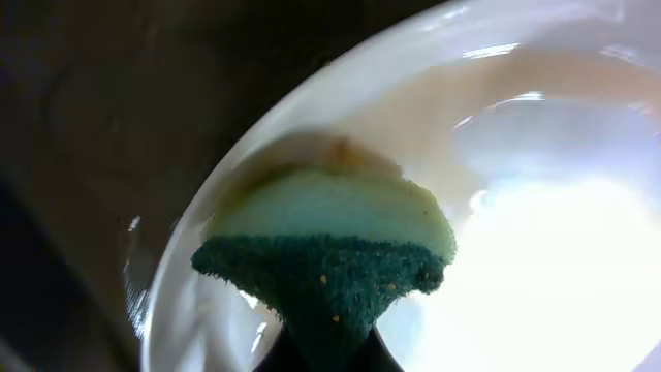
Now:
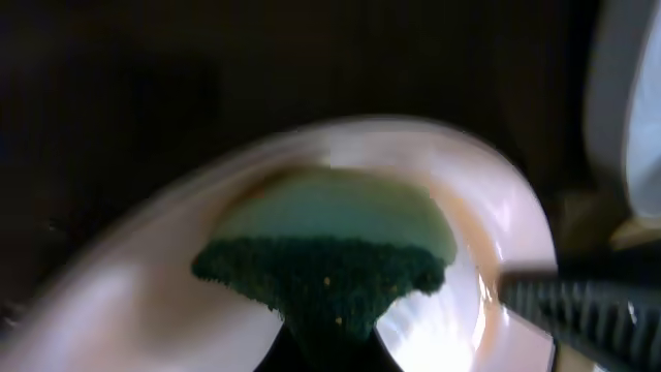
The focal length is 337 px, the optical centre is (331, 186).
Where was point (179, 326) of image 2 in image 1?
[280, 167]
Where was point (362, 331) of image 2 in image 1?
on the gripper
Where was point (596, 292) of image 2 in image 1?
out of view
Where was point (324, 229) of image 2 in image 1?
moved
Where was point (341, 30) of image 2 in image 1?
out of view
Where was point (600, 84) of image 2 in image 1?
out of view
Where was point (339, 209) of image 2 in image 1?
moved
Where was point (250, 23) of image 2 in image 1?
out of view
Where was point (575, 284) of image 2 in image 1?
out of view
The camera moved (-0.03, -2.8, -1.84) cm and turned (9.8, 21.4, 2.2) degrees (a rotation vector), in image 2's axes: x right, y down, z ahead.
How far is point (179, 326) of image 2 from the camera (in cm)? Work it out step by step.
Match in image 1: (280, 167)
Lens distortion: small
With the camera's turn undone = (280, 167) rotated by (-9.8, -21.4, -2.2) degrees = (136, 232)
Parallax in y = 232 − 326 = -94 px
Pixels from centre = 232 − 186 = 46 px
Depth = (focal length × move down − pixels from centre × move ahead) / parallax = (337 × (-2.8) − 46 × (-1.84)) / (-94) = (-943.6 − (-84.64)) / (-94) = -858.96 / (-94) = 9.1 cm
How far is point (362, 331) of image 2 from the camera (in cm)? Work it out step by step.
Match in image 1: it moves with the camera, so can't triangulate
Depth ≈ 6.8 cm
